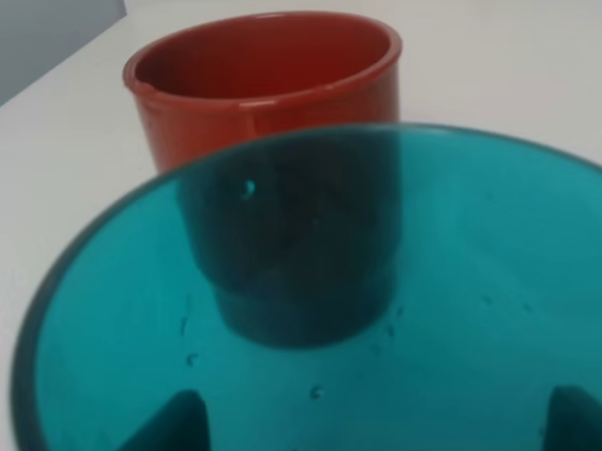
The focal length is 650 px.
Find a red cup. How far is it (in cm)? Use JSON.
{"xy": [215, 86], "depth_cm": 22.9}
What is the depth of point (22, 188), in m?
0.337
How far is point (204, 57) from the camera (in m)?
0.222
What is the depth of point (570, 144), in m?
0.322
